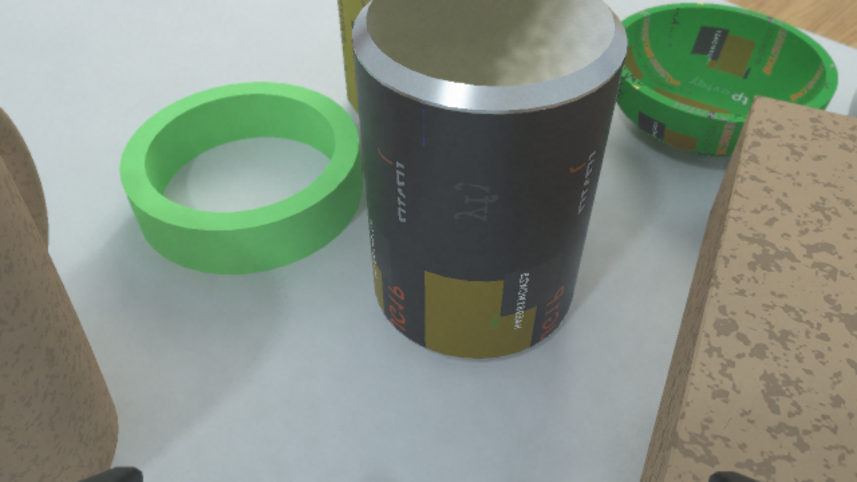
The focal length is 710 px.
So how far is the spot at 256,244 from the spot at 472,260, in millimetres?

96 mm

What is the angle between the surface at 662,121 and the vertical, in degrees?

10°

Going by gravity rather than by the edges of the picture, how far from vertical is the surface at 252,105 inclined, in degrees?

0°

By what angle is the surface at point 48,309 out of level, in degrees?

87°

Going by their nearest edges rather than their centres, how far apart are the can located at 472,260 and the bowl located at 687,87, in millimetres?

63 mm

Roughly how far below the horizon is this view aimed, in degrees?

46°

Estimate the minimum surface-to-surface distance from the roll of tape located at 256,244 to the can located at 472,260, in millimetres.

22 mm

